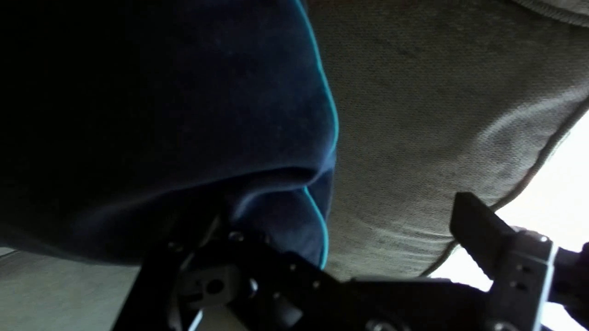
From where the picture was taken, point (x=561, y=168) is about 35.8 cm away.
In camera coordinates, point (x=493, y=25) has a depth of 28.0 cm.
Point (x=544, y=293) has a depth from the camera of 8.3 cm.
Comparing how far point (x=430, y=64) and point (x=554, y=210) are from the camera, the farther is point (x=554, y=210).
